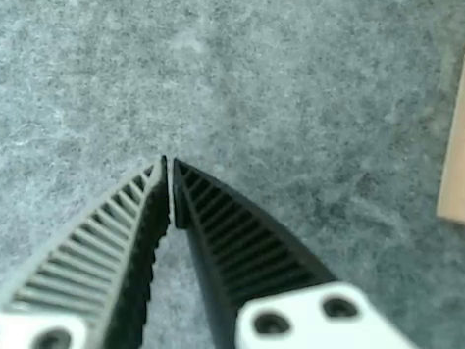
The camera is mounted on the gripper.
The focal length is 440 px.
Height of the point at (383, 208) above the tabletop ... 0.000 metres.
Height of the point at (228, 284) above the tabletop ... 0.060 metres.
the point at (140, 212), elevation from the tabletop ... 0.043 metres.
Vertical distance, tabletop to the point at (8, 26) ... 0.000 metres.
